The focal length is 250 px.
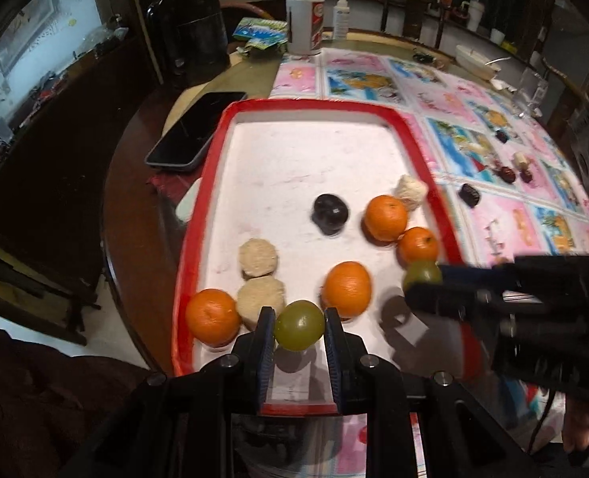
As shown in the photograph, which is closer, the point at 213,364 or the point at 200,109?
the point at 213,364

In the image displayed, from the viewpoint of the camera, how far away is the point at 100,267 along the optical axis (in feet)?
3.292

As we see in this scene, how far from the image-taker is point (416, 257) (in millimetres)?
166

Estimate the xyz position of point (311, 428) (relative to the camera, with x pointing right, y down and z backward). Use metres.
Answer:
(0.011, 0.128, -0.130)

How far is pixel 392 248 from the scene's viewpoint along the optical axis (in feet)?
0.626

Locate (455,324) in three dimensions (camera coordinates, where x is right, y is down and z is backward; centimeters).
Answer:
(12.7, 6.6, -15.5)

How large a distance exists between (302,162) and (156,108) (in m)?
0.390

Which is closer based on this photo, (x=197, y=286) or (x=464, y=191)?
(x=197, y=286)

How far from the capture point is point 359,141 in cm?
25.6

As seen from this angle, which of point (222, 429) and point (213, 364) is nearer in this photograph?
point (222, 429)

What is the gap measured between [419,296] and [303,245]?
10.0 cm

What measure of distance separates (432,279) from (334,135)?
0.198m

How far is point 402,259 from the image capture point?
18.6cm

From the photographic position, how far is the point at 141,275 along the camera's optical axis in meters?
0.217

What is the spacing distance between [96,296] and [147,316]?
1190 millimetres

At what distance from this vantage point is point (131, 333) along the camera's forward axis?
0.195 m

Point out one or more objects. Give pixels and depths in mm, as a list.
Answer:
- green grape (298, 331): 107 mm
- red-rimmed tray (326, 106): 258 mm

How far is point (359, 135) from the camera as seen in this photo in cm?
26.3
